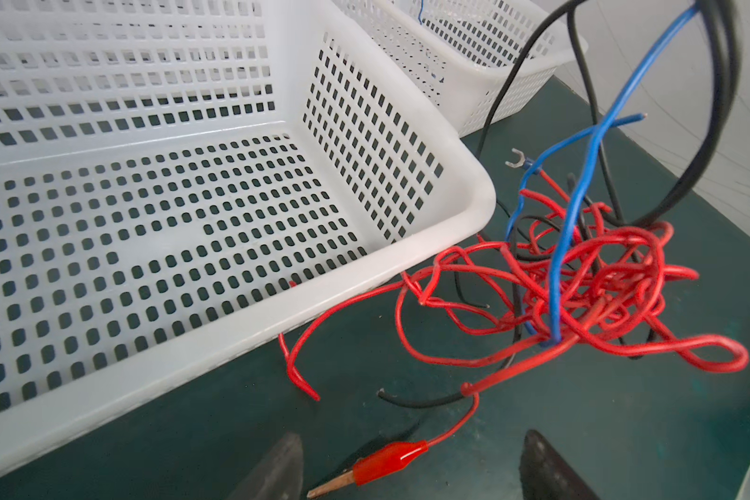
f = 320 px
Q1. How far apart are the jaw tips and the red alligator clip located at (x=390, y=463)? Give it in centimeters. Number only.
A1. 10.5

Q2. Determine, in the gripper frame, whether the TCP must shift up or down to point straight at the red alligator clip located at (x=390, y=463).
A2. down

